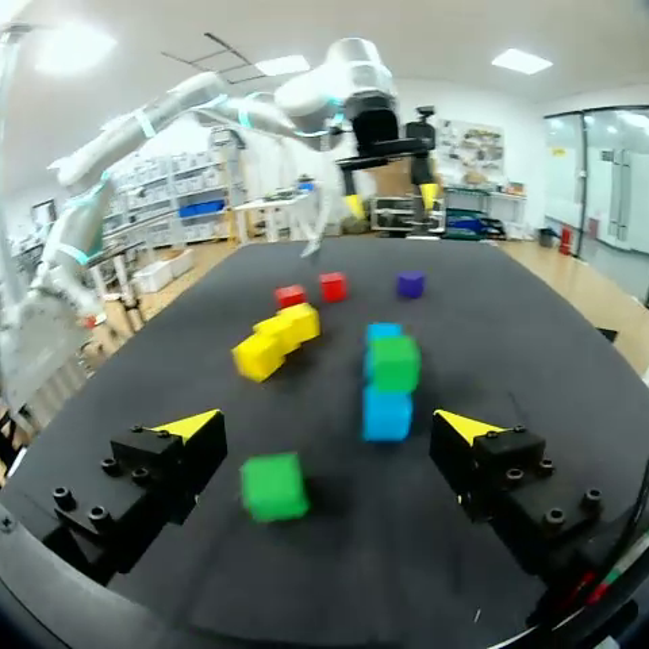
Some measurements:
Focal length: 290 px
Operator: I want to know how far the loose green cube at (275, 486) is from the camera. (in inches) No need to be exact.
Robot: 5 in
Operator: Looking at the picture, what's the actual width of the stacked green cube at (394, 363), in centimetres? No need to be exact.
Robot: 3 cm
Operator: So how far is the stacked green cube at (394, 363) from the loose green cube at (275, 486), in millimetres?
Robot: 107 mm
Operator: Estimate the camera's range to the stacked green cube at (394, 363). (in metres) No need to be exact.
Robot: 0.18 m
